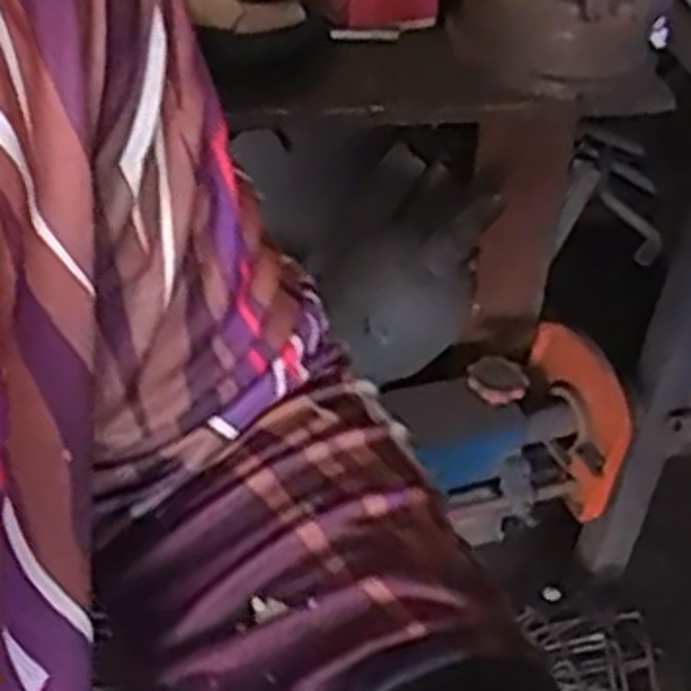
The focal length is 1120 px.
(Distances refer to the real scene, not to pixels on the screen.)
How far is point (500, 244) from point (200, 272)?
1.050 metres

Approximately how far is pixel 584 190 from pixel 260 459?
4.111ft

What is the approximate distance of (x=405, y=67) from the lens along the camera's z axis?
112.0cm

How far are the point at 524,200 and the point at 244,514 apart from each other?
3.240 feet

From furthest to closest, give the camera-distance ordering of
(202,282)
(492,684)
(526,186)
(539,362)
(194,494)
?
(539,362), (526,186), (194,494), (202,282), (492,684)

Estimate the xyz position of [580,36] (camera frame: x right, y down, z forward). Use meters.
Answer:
(0.224, -0.294, 1.037)

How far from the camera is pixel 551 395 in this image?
131.0 cm

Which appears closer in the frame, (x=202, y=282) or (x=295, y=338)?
(x=202, y=282)

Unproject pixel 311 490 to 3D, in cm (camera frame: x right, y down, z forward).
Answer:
(-0.9, 3.8, 29.9)

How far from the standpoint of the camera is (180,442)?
303mm

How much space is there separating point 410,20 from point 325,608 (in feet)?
3.178

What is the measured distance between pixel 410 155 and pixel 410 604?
114.8 centimetres

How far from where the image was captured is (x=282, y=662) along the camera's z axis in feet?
0.914

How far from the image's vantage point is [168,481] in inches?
12.30

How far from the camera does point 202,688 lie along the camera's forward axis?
296 mm

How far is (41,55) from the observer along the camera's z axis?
0.685ft

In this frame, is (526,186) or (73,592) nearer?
(73,592)

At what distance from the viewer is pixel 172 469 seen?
0.310m

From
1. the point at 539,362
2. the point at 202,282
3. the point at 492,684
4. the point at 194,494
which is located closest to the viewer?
the point at 492,684

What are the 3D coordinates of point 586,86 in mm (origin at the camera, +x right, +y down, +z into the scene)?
(240, -257, 1087)

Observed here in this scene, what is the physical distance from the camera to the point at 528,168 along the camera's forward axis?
118.6 centimetres

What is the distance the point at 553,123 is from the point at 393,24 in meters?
0.199

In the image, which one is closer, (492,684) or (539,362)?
(492,684)
